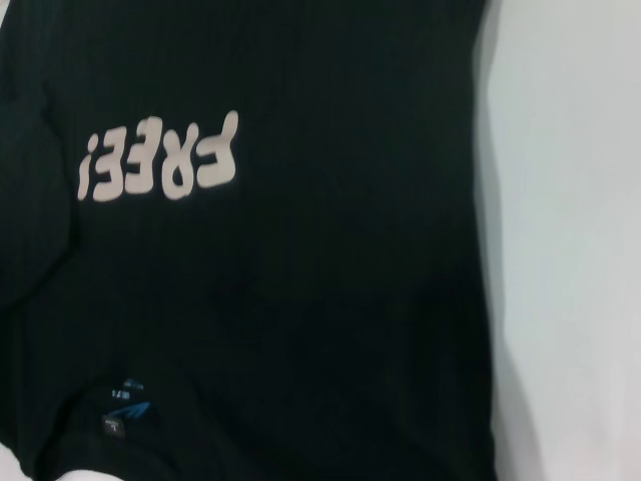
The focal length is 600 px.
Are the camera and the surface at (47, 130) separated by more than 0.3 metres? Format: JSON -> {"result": true}
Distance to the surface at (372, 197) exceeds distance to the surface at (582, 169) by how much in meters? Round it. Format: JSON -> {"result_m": 0.06}
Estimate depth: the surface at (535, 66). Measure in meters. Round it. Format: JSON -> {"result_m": 0.26}
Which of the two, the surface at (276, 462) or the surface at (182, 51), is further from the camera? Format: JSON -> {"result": "surface at (182, 51)"}
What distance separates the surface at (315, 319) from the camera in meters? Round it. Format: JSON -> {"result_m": 0.31}
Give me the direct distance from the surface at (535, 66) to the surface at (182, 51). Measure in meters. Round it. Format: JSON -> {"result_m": 0.26}
